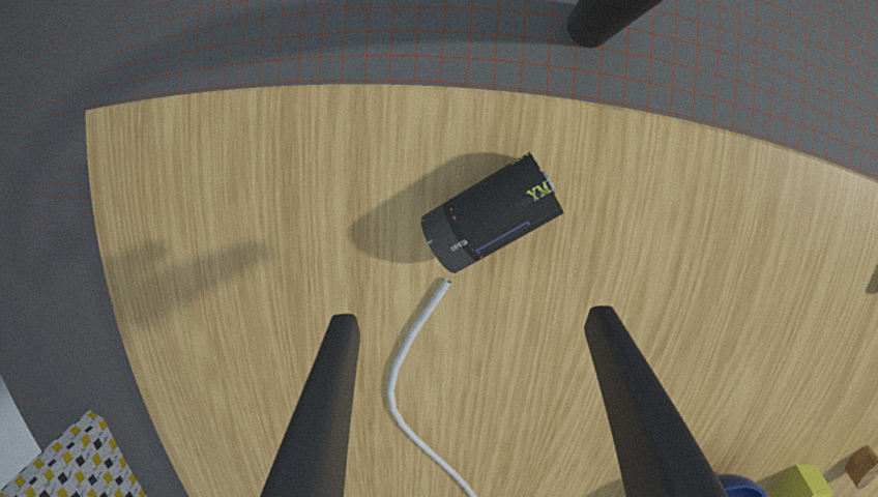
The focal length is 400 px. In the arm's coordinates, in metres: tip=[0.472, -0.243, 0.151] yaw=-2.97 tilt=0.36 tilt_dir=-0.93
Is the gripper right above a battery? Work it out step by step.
Battery: at (491, 214)
Where the gripper would land: (487, 240)
Offset right in the picture ≈ 0.001 m
Offset up in the picture ≈ 0.012 m
Picture right, in the arm's axes = (cos(yaw), sin(yaw)) = (cos(-2.97), sin(-2.97)) = (-0.985, -0.171)
Picture up, in the arm's axes = (-sin(yaw), cos(yaw)) = (0.171, -0.985)
Move = offset right · picture right + offset up · picture up = 0.001 · (-0.985, -0.171) + 0.012 · (0.171, -0.985) = (0.001, -0.012) m
Target = tip + move = (0.472, -0.243) + (0.001, -0.012) = (0.473, -0.255) m
Distance to move = √(0.001² + (-0.012)²) = 0.012 m
Lined up (within 0.02 m)? 0.012 < 0.02, so yes
